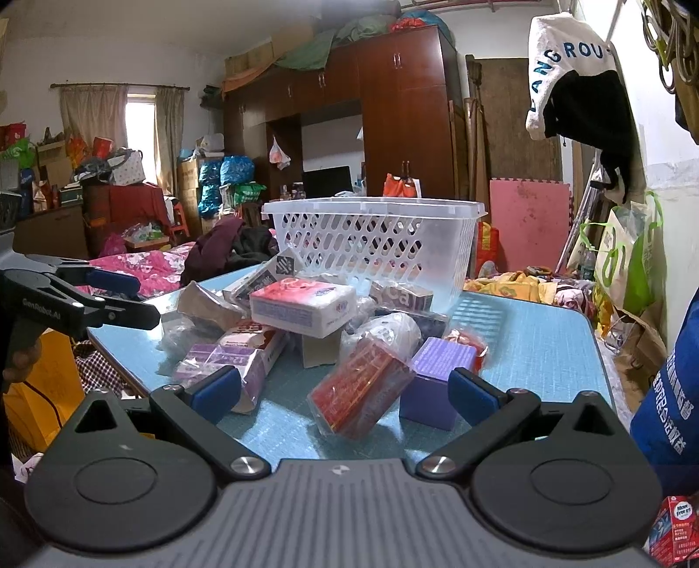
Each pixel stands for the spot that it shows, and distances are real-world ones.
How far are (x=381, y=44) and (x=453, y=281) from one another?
2.736m

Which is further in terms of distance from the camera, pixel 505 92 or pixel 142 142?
pixel 142 142

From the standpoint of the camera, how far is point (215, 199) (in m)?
3.195

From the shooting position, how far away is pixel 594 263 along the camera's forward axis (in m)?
1.184

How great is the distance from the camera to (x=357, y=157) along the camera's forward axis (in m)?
3.077

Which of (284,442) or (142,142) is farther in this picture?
(142,142)

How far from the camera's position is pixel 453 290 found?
377 mm

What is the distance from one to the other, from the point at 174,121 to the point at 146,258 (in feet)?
8.442

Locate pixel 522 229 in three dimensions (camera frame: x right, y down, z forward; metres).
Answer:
(1.450, -0.525, 2.384)

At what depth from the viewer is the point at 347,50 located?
2.314m

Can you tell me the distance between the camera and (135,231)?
253.7cm

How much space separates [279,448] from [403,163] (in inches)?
100.32

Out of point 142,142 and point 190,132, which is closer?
point 142,142

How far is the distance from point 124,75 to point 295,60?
2.004 meters

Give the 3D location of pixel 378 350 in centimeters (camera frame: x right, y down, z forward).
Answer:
(1.8, 3.2, 18.2)

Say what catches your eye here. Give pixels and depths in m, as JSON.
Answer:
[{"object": "purple box", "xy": [437, 380], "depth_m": 0.184}, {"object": "red wrapped box", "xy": [360, 388], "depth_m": 0.174}]

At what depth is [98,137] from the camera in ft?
7.632

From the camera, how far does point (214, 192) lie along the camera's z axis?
3.187 metres
